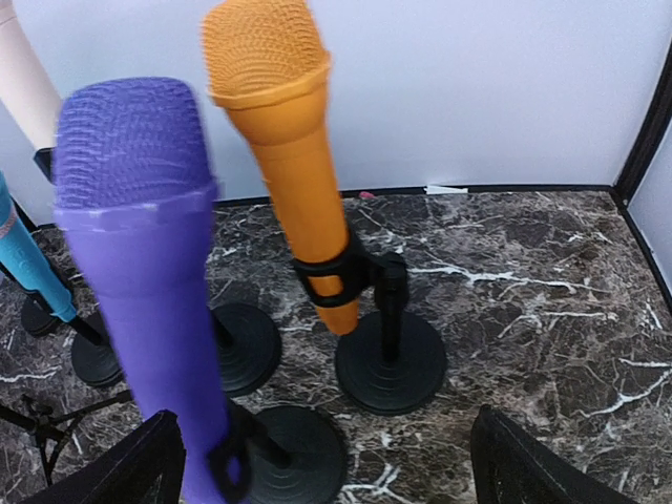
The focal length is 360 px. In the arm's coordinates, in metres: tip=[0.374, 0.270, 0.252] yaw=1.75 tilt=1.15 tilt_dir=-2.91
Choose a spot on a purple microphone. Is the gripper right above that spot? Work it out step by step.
Purple microphone: pixel (137, 188)
Going straight down, the gripper lands at: (361, 482)
Gap right in the image ≈ -0.037 m
Gap up in the image ≈ 0.039 m
Image right, in the arm's axes = (cos(yaw), sin(yaw)) = (cos(1.75), sin(1.75)) = (-0.178, 0.984)
Image up, in the arm's axes = (-sin(yaw), cos(yaw)) = (-0.984, -0.178)
Move = gap right * image right + gap up * image up = -0.037 * (-0.178, 0.984) + 0.039 * (-0.984, -0.178) = (-0.032, -0.043) m
Goal = tip + move = (0.374, 0.270) + (-0.032, -0.043) = (0.342, 0.227) m
Distance to move = sqrt((-0.032)^2 + (-0.043)^2) = 0.054 m
Lined up (within 0.02 m)? 0.054 >= 0.02, so no
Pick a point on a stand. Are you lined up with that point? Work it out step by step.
Stand: pixel (391, 362)
Going straight down, the gripper lands at: (361, 482)
Gap right in the image ≈ 0.034 m
Gap up in the image ≈ 0.110 m
Image right, in the arm's axes = (cos(yaw), sin(yaw)) = (cos(1.75), sin(1.75)) = (-0.178, 0.984)
Image up, in the arm's axes = (-sin(yaw), cos(yaw)) = (-0.984, -0.178)
Move = gap right * image right + gap up * image up = 0.034 * (-0.178, 0.984) + 0.110 * (-0.984, -0.178) = (-0.114, 0.014) m
Goal = tip + move = (0.374, 0.270) + (-0.114, 0.014) = (0.260, 0.284) m
Distance to move = sqrt((-0.114)^2 + 0.014^2) = 0.115 m
Lined up (within 0.02 m)? 0.115 >= 0.02, so no
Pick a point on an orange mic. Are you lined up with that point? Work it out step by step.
Orange mic: pixel (267, 58)
Going straight down, the gripper lands at: (361, 482)
Gap right in the image ≈ -0.011 m
Gap up in the image ≈ 0.095 m
Image right, in the arm's axes = (cos(yaw), sin(yaw)) = (cos(1.75), sin(1.75)) = (-0.178, 0.984)
Image up, in the arm's axes = (-sin(yaw), cos(yaw)) = (-0.984, -0.178)
Move = gap right * image right + gap up * image up = -0.011 * (-0.178, 0.984) + 0.095 * (-0.984, -0.178) = (-0.092, -0.028) m
Goal = tip + move = (0.374, 0.270) + (-0.092, -0.028) = (0.282, 0.242) m
Distance to move = sqrt((-0.092)^2 + (-0.028)^2) = 0.096 m
Lined up (within 0.02 m)? 0.096 >= 0.02, so no
